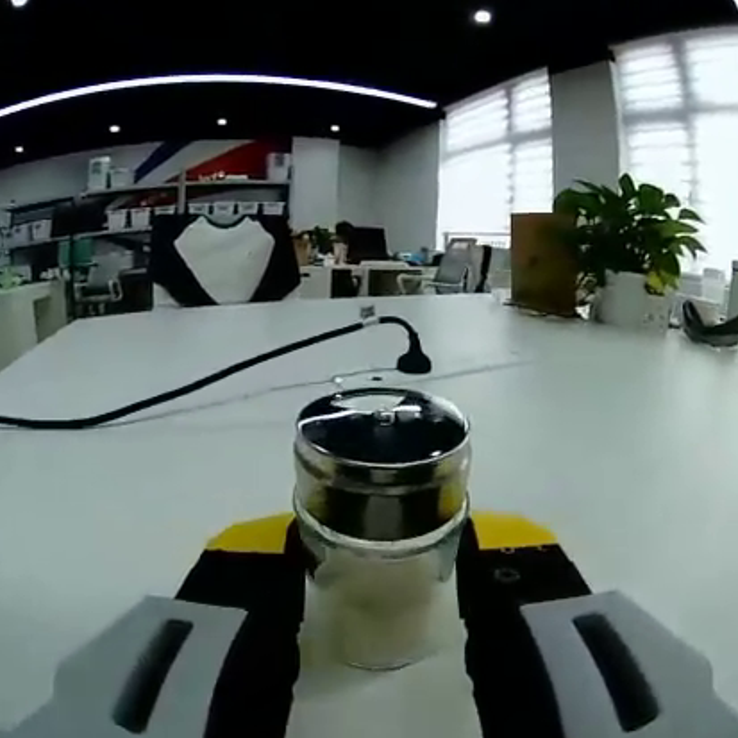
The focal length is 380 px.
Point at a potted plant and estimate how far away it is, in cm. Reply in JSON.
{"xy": [631, 233], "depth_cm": 67.6}
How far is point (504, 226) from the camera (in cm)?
324.3
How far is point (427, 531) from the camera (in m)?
0.08
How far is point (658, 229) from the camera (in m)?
0.62
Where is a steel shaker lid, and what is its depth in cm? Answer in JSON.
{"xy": [374, 426], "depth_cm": 9.1}
